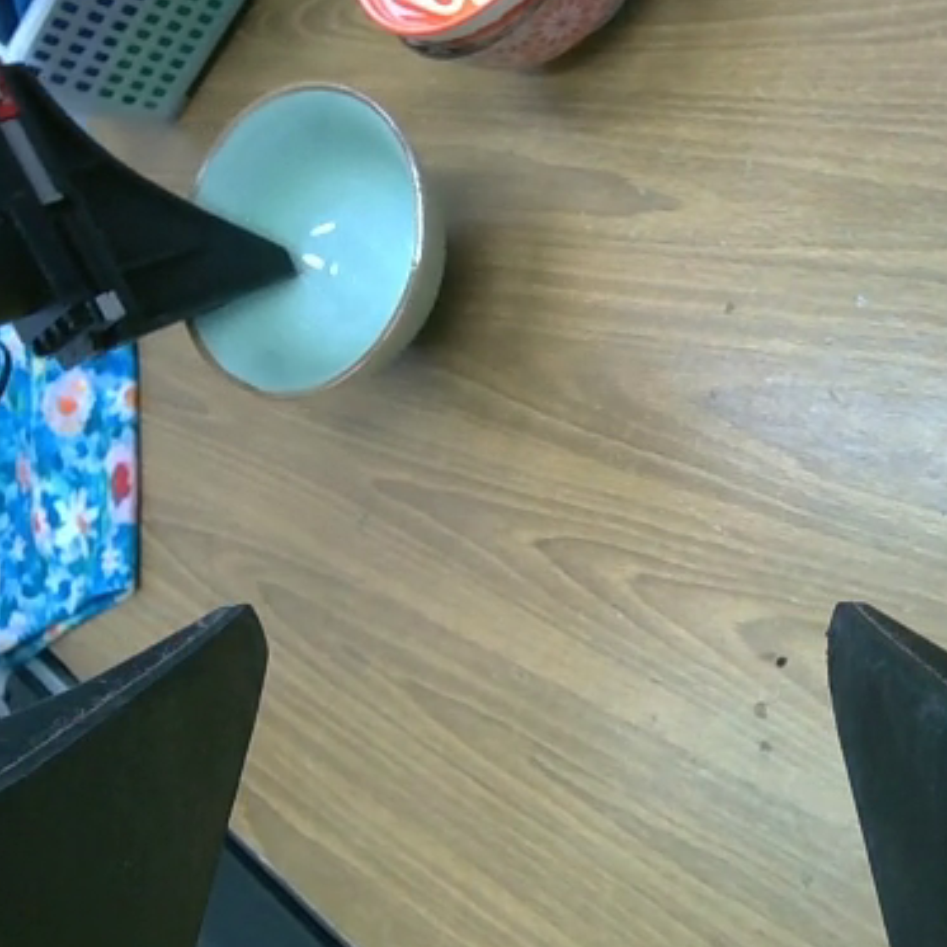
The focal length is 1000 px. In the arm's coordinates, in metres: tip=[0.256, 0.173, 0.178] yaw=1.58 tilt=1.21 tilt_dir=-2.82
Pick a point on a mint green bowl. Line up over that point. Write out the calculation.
Mint green bowl: pixel (311, 168)
Spot straight below the gripper: (933, 671)
Gap right in the picture ≈ -0.227 m
Gap up in the picture ≈ 0.218 m
Picture right, in the arm's axes = (cos(yaw), sin(yaw)) = (cos(1.58), sin(1.58)) = (-0.009, 1.000)
Picture up, in the arm's axes = (-sin(yaw), cos(yaw)) = (-1.000, -0.009)
Move = gap right × picture right + gap up × picture up = -0.227 × (-0.009, 1.000) + 0.218 × (-1.000, -0.009) = (-0.216, -0.229) m
Goal = tip + move = (0.256, 0.173) + (-0.216, -0.229) = (0.040, -0.056) m
Distance to move = √((-0.216)² + (-0.229)²) = 0.315 m
Already lined up (within 0.02 m)? 0.315 ≥ 0.02, so no
